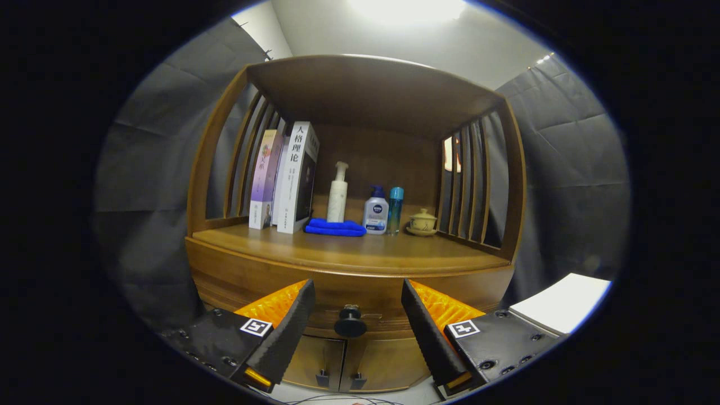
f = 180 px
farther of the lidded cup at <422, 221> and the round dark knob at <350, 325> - the lidded cup
